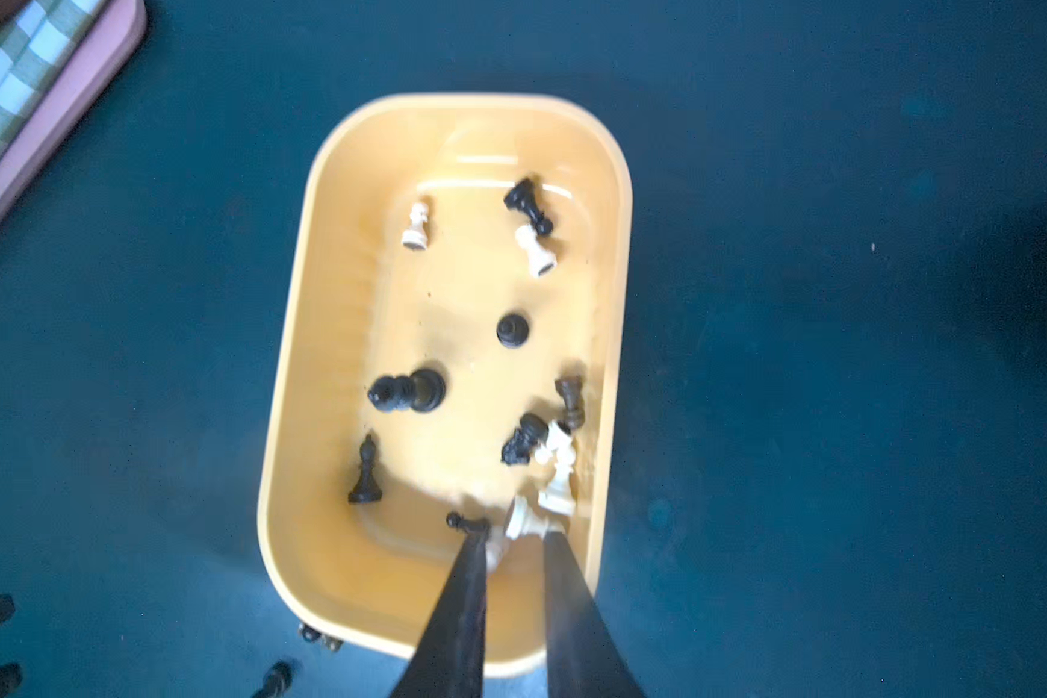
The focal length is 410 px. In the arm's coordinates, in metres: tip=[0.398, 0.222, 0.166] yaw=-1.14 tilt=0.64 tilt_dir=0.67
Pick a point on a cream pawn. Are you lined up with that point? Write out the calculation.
Cream pawn: at (525, 519)
Where the gripper would land, going straight down: (545, 465)
Offset right in the image: about -0.011 m
Offset up in the image: about -0.027 m
Image right, in the arm's axes = (cos(yaw), sin(yaw)) = (cos(-1.14), sin(-1.14)) = (0.418, -0.909)
Image up, in the arm's axes = (-sin(yaw), cos(yaw)) = (0.909, 0.418)
Move = offset right * image right + offset up * image up = -0.011 * (0.418, -0.909) + (-0.027) * (0.909, 0.418) = (-0.029, -0.001) m
New position = tip + move = (0.398, 0.222) + (-0.029, -0.001) = (0.369, 0.221) m
Length of the move = sqrt((-0.029)^2 + (-0.001)^2) = 0.029 m
Lined up (within 0.02 m)? 0.029 >= 0.02, so no
